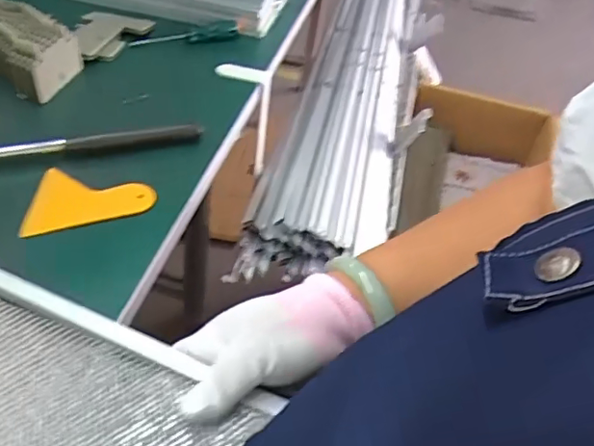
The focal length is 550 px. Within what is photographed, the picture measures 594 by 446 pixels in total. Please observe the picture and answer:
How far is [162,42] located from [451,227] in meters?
0.451

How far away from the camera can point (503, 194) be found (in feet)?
1.262

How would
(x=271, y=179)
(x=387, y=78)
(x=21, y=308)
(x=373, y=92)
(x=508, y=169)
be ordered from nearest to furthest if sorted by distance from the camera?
(x=21, y=308) → (x=271, y=179) → (x=373, y=92) → (x=387, y=78) → (x=508, y=169)

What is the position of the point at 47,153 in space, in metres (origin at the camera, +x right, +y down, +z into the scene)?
(-0.232, -0.064, 0.488)

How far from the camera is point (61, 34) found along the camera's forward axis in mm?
558

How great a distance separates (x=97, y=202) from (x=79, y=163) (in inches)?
2.31

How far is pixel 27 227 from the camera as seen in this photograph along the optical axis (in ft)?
1.573

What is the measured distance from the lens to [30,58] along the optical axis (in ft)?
1.733

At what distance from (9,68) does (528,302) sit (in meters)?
0.554

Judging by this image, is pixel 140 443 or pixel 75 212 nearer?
pixel 140 443

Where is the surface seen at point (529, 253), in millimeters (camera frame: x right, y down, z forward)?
(83, 11, 214)

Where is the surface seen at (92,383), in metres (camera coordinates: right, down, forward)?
(-0.127, 0.100, 0.331)

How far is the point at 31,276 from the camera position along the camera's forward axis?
51.7cm

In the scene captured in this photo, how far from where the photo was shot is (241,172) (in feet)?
4.561

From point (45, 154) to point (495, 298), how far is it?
0.426 m

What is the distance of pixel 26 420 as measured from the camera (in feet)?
1.051

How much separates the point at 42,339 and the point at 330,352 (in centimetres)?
18.4

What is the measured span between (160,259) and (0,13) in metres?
0.365

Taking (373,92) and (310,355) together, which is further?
(373,92)

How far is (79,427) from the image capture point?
32.0 centimetres

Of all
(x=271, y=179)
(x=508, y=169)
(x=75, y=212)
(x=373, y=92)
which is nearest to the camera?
(x=75, y=212)

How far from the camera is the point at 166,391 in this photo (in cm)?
32.7

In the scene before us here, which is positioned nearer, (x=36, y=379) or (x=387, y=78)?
(x=36, y=379)
